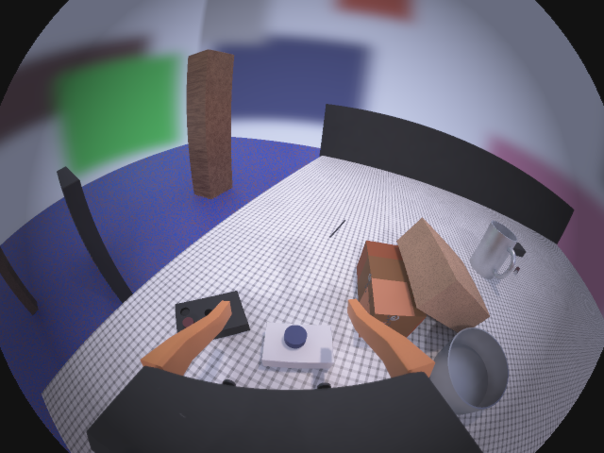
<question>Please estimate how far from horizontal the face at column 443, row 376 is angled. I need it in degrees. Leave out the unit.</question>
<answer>86</answer>
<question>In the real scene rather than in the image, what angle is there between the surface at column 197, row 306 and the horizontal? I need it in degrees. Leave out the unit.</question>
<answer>0</answer>
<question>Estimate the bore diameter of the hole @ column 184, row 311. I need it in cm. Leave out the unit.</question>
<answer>1</answer>
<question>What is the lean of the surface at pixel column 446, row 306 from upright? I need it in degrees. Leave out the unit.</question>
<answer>0</answer>
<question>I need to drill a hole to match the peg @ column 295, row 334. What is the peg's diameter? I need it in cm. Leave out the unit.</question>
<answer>2</answer>
